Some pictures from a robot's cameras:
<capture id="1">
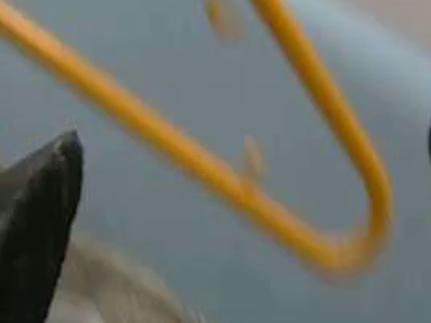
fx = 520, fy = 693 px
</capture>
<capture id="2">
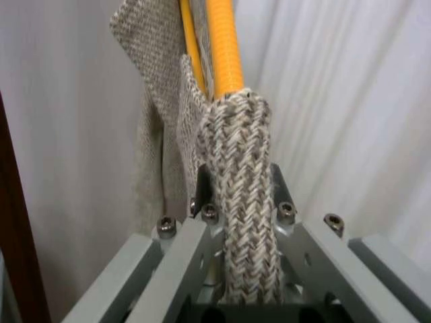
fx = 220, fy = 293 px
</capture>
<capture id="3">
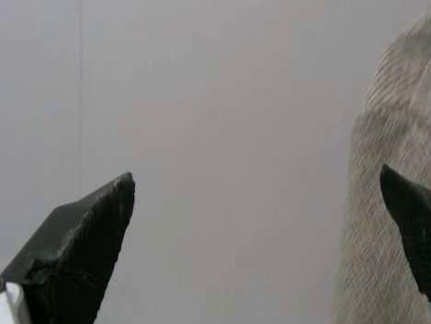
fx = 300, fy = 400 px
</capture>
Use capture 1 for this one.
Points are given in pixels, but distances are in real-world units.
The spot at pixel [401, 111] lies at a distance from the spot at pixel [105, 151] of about 36.3 centimeters.
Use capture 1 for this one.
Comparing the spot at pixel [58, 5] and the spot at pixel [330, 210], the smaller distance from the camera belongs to the spot at pixel [330, 210].
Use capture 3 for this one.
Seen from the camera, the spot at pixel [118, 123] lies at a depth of 65.0 centimeters.
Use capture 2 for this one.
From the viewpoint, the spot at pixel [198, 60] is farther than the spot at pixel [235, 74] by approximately 3.5 centimeters.
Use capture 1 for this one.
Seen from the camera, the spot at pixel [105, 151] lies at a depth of 67.4 centimeters.
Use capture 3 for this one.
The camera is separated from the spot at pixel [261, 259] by 59.8 centimeters.
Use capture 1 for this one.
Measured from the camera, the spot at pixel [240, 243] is 59.1 centimeters away.
